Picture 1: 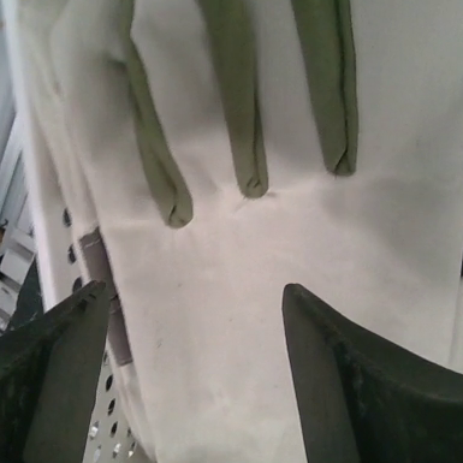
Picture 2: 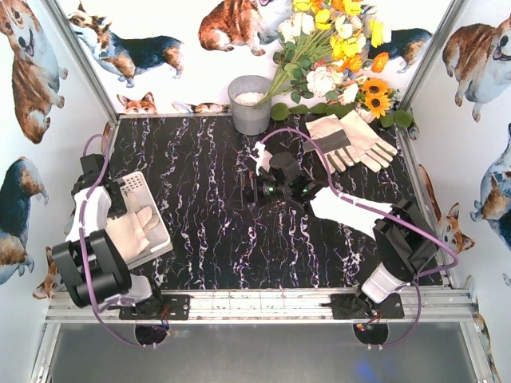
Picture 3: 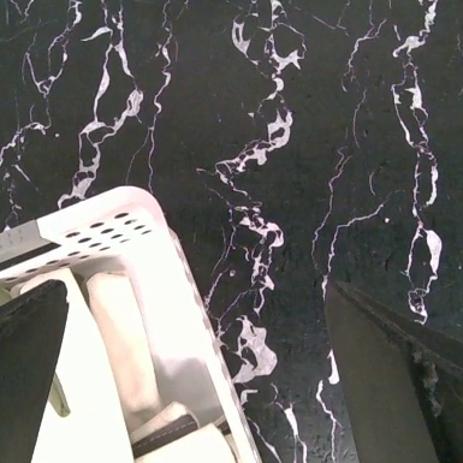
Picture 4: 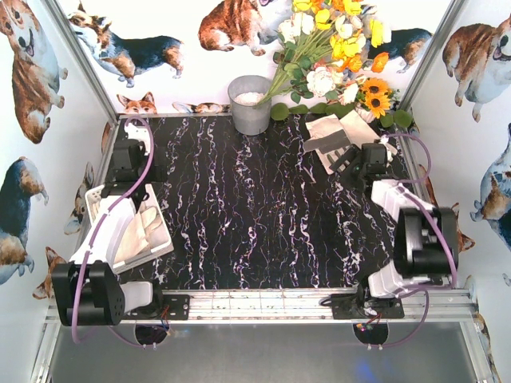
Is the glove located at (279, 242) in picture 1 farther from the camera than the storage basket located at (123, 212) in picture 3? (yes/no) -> no
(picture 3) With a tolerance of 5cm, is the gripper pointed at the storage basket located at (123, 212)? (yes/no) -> no
